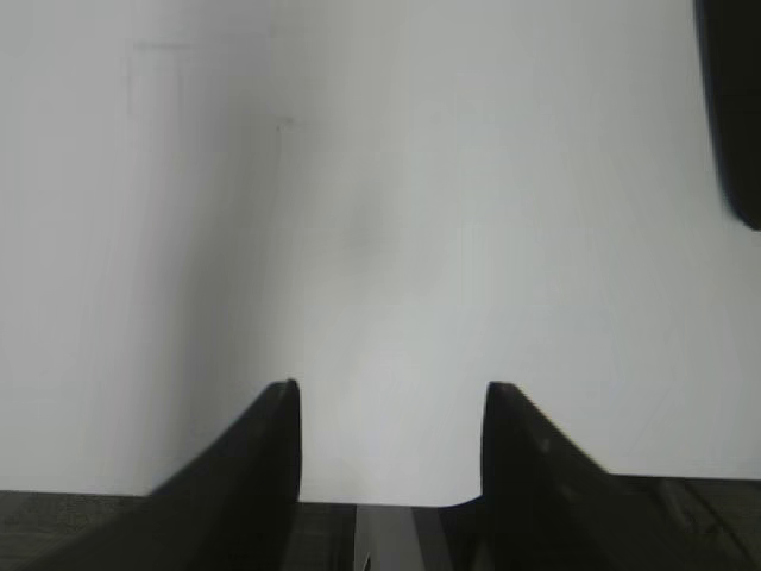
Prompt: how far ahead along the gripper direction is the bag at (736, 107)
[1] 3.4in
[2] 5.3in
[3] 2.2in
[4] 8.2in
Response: [4] 8.2in

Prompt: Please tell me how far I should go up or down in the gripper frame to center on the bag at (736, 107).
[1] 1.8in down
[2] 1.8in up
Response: [2] 1.8in up

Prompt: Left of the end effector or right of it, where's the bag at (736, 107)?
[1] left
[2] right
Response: [2] right

